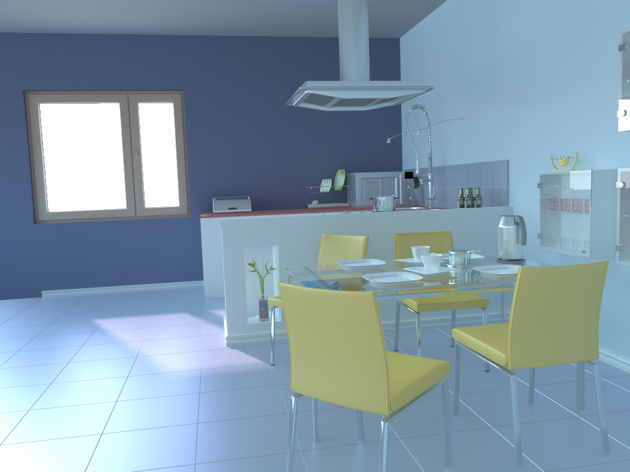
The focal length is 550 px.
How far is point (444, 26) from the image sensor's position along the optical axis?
4.65 m

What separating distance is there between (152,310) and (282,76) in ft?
8.71

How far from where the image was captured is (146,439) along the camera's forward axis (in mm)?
2192

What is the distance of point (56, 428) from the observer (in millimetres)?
2330

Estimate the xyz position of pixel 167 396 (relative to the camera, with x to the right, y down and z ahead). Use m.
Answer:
(-0.72, 0.78, 2.64)

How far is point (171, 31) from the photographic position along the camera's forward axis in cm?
519

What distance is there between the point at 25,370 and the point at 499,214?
10.2 feet

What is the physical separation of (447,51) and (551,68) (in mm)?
1519

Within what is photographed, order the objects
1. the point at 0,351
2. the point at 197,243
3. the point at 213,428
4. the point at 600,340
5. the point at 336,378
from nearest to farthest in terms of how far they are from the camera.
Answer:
the point at 336,378 < the point at 213,428 < the point at 600,340 < the point at 0,351 < the point at 197,243

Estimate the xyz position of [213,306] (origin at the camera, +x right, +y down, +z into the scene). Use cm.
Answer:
(-86, 60, 460)

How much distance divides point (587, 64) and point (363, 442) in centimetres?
230

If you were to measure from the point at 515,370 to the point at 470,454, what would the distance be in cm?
97

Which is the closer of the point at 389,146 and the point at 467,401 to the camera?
the point at 467,401

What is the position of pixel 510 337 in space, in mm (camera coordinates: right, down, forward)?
(676, 352, 1887)

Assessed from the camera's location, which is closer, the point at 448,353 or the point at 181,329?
the point at 448,353

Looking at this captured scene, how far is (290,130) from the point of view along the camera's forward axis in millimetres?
5605

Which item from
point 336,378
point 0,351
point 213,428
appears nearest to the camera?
point 336,378

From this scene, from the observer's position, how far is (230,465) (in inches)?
77.3

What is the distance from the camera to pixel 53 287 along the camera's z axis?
17.4 ft

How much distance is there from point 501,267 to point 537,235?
0.93m

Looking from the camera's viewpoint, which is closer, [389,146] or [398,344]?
[398,344]

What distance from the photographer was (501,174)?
3841 mm

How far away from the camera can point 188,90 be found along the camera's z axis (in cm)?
539
